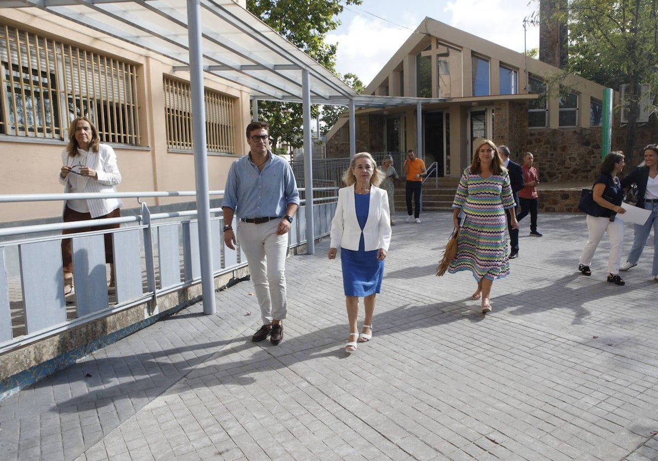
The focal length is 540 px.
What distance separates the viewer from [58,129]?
7984mm

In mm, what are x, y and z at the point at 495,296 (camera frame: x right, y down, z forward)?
(1998, 791, 6410)

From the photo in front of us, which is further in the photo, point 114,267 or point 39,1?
point 39,1

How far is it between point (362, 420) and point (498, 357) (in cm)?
160

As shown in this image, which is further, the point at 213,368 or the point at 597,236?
the point at 597,236

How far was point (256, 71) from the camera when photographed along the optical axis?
946 centimetres

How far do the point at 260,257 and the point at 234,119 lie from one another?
10.0 m

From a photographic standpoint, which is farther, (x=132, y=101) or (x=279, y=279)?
(x=132, y=101)

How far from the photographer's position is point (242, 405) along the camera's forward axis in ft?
11.8

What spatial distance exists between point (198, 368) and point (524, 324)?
3.15m

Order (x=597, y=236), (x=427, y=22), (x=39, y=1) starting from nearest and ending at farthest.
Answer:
(x=39, y=1) → (x=597, y=236) → (x=427, y=22)

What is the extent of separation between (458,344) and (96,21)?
5.59 m

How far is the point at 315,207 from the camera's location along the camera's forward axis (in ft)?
34.0

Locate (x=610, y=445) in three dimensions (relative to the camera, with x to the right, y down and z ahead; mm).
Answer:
(1579, 1206, 3010)

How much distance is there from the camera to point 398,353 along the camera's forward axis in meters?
4.54

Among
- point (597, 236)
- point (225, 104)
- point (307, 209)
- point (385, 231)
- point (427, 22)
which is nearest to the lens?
point (385, 231)

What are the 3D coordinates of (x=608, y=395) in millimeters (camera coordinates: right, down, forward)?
(1897, 1123, 3639)

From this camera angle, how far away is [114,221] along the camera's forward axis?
4582 millimetres

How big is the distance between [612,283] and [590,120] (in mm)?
17089

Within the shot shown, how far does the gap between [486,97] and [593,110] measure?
459 cm

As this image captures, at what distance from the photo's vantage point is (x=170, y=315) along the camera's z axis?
225 inches

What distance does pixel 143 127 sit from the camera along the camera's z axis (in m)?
10.1

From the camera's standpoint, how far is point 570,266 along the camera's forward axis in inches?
317
